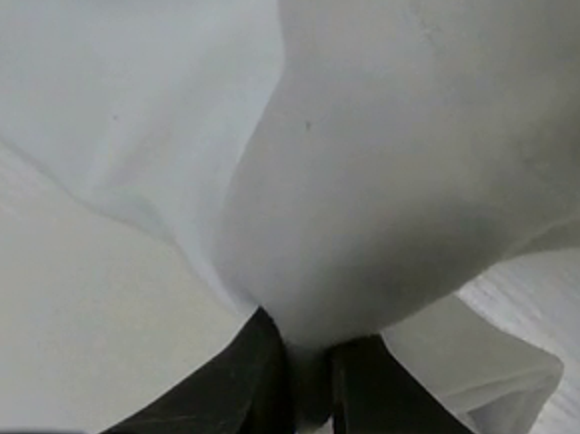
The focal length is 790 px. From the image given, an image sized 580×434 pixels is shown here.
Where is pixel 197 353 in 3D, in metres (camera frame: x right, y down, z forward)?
(-0.030, 0.045, 0.266)

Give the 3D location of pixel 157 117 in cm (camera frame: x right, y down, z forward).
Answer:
(-3.7, -2.8, 22.1)

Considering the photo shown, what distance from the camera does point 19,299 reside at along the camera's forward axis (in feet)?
0.877

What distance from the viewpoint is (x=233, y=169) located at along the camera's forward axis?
0.706ft

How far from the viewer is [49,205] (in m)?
0.247

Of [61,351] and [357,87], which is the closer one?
[357,87]

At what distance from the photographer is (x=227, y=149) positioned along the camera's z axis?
8.48 inches

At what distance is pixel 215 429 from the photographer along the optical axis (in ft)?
0.262

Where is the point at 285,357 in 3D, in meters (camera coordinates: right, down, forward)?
(-0.001, 0.019, 0.106)

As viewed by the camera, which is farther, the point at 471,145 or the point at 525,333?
the point at 525,333

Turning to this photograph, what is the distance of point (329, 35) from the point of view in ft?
0.612

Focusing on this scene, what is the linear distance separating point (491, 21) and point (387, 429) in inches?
4.95

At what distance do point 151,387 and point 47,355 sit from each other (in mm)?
37

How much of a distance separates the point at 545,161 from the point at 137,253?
129 mm

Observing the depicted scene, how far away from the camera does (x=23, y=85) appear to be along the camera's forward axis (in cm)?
22.7

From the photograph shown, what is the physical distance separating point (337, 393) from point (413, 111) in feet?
0.330

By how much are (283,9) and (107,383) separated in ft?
0.497

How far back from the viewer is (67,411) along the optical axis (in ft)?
0.947

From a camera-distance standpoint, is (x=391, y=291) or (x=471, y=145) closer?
(x=391, y=291)

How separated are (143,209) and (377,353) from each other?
0.145m

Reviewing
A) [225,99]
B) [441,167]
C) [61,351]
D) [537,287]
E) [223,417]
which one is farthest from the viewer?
[61,351]

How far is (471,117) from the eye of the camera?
18.1cm

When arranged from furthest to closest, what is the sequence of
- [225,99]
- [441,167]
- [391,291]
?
[225,99] → [441,167] → [391,291]
